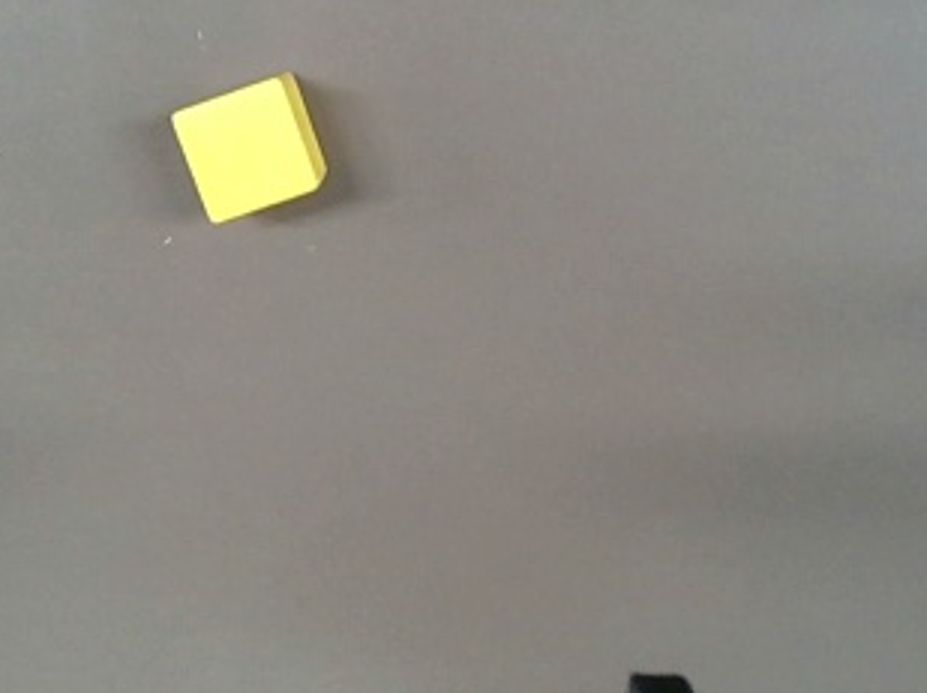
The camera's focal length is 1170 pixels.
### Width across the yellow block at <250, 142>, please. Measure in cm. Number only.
5.2

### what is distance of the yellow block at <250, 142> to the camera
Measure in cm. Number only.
47.6

